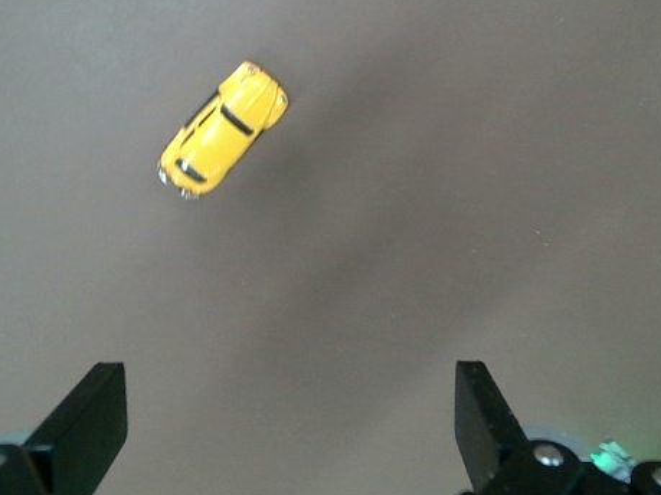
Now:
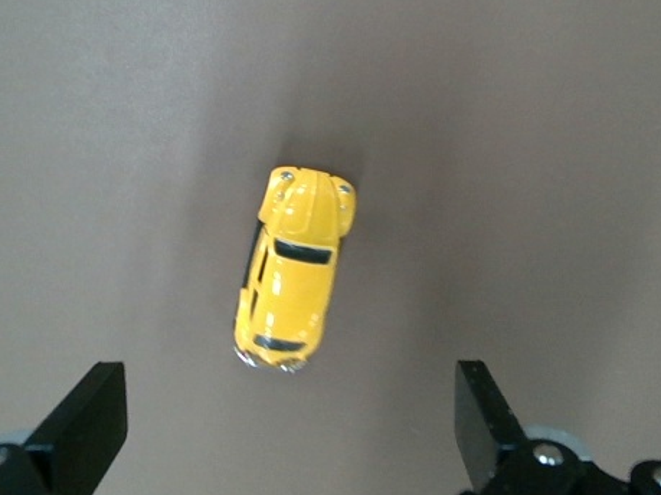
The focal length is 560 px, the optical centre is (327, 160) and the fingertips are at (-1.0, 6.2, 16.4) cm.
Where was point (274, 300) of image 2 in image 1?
[201, 143]
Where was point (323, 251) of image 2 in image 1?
[249, 128]
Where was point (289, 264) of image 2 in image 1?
[224, 125]
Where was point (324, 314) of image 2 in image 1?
[227, 169]
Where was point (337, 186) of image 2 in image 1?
[279, 94]
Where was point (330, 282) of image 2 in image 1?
[243, 150]
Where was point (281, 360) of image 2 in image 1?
[184, 187]
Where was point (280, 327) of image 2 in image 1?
[196, 162]
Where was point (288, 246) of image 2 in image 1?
[229, 113]
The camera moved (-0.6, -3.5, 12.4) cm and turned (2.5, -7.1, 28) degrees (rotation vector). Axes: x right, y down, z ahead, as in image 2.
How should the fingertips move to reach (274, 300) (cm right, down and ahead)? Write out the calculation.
Match in image 1: (201, 143)
Lens distortion: small
Corrected for the turn = (201, 143) rotated by (-2.5, 7.1, -28) degrees = (282, 210)
Disparity in y = 210 - 300 = -90 px
Pixels from centre = 210 - 160 = 50 px
Depth = (focal length * move down - pixels from centre * move ahead) / disparity = (560 * (-3.5) - 50 * 12.4) / (-90) = (-1960 - 620) / (-90) = -2580 / (-90) = 28.7 cm
Right of the camera = (x - centre x) * depth / focal length = (274 - 327) * 28.7 / 560 = -2.7 cm
Down from the camera = (y - centre y) * depth / focal length = (300 - 160) * 28.7 / 560 = 7.2 cm
From the fingertips = (right, down, depth) - fingertips = (-2.7, 7.2, 28.7) - (-1.0, 6.2, 16.4) = (-1.7, 1.0, 12.3) cm
Is that point where the fingertips would close? no
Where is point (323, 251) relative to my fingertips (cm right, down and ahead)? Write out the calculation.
Match in image 1: (249, 128)
Lens distortion: small
Corrected for the turn = (249, 128) rotated by (-2.5, 7.1, -28) degrees = (316, 175)
Disparity in y = 175 - 251 = -76 px
Pixels from centre = 175 - 160 = 15 px
Depth = (focal length * move down - pixels from centre * move ahead) / disparity = (560 * (-3.5) - 15 * 12.4) / (-76) = (-1960 - 186) / (-76) = -2146 / (-76) = 28.2 cm
Right of the camera = (x - centre x) * depth / focal length = (323 - 327) * 28.2 / 560 = -0.2 cm
Down from the camera = (y - centre y) * depth / focal length = (251 - 160) * 28.2 / 560 = 4.6 cm
From the fingertips = (right, down, depth) - fingertips = (-0.2, 4.6, 28.2) - (-1.0, 6.2, 16.4) = (0.8, -1.6, 11.8) cm
Is that point where the fingertips would close? no
